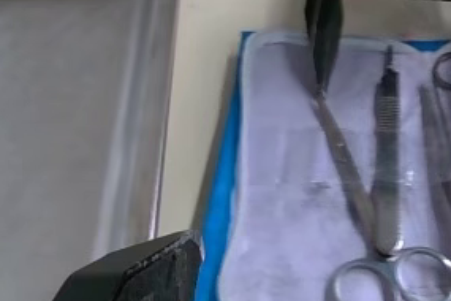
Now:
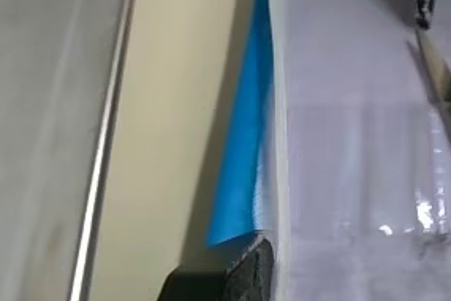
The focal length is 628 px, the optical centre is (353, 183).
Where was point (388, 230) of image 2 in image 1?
[295, 182]
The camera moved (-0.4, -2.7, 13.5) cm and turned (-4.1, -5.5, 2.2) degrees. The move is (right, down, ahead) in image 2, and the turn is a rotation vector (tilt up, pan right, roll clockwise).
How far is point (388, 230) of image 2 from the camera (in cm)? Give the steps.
Match in image 1: (295, 182)
Lens distortion: small
With the camera's turn undone = (295, 182) rotated by (4.1, 5.5, -2.2) degrees = (355, 138)
Disparity in y = 138 − 230 = -92 px
Pixels from centre = 138 − 183 = -45 px
Depth = (focal length × move down − pixels from centre × move ahead) ÷ disparity = (628 × (-2.7) − (-45) × 13.5) ÷ (-92) = (-1695.6 − (-607.5)) ÷ (-92) = -1088.1 ÷ (-92) = 11.8 cm
